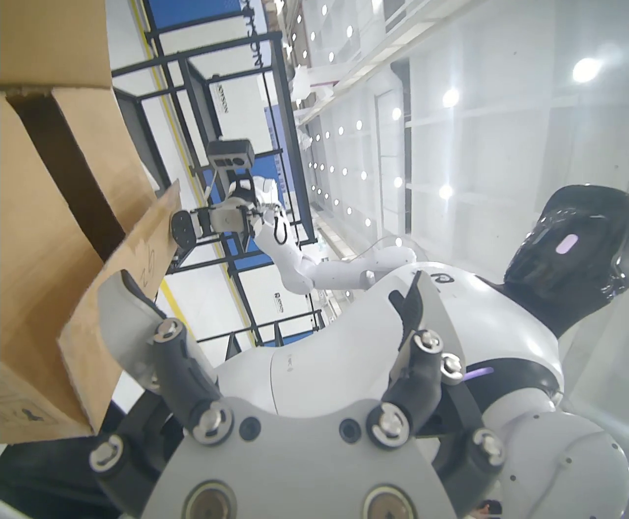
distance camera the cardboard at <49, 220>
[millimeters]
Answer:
164 mm
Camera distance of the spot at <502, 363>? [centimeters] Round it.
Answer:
28 cm
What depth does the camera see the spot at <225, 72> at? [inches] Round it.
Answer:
100 in
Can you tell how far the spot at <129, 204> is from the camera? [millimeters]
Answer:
283 mm
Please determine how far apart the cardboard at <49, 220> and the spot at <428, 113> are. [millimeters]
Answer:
5371 mm
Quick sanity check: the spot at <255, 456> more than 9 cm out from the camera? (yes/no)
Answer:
no
